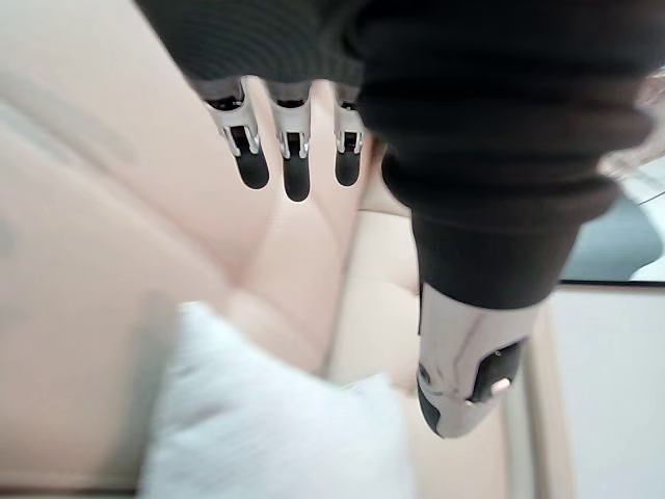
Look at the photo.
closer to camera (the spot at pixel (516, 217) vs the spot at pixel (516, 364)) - the spot at pixel (516, 217)
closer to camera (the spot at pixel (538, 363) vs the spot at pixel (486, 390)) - the spot at pixel (486, 390)
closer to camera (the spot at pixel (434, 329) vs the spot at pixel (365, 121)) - the spot at pixel (365, 121)
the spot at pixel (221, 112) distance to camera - 11.9 centimetres
